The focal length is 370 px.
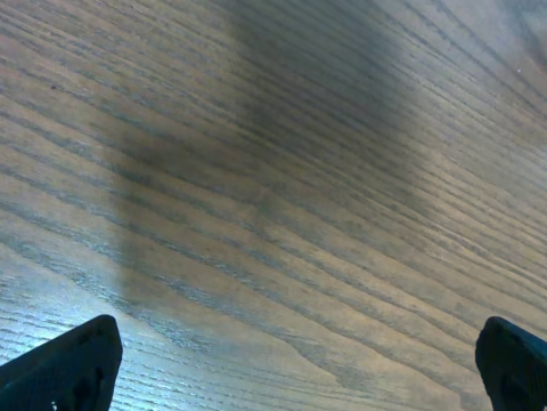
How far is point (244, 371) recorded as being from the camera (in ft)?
0.568

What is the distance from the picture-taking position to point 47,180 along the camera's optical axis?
0.156 m

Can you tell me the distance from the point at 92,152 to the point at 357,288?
5.46 inches

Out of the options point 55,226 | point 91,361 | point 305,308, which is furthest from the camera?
point 305,308

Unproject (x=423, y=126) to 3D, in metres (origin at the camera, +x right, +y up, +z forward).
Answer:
(0.084, 0.045, 0.203)

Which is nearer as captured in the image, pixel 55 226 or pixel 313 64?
pixel 55 226

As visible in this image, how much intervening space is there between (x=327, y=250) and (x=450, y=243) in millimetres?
76

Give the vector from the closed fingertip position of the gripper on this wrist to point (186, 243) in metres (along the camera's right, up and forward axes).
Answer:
(-0.044, 0.017, 0.074)

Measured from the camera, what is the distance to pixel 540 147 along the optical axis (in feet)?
0.738

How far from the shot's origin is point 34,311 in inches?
6.02

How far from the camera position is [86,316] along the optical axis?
0.517 ft

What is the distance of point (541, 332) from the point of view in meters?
0.220

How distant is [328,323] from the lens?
18.4 centimetres

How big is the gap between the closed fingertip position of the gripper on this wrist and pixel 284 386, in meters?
0.098

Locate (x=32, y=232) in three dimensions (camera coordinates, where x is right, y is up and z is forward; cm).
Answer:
(-9.6, -1.1, 15.4)

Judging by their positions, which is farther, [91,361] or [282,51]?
[282,51]

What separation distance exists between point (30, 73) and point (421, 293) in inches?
8.31

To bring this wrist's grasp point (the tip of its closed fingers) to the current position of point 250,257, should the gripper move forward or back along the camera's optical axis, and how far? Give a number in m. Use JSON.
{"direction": "forward", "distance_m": 0.080}

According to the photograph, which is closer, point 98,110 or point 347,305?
point 98,110

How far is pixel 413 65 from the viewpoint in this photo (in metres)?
0.202

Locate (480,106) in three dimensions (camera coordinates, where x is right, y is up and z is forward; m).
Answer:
(0.124, 0.059, 0.213)

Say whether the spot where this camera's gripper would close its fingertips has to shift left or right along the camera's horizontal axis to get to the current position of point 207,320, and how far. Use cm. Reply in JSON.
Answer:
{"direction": "left", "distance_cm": 3.5}

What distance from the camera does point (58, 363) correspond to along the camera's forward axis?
7.5 centimetres

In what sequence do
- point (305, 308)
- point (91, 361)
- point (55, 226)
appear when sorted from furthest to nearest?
point (305, 308) > point (55, 226) > point (91, 361)

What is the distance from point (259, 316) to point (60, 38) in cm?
14.8

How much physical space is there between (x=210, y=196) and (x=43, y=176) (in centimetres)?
6.7
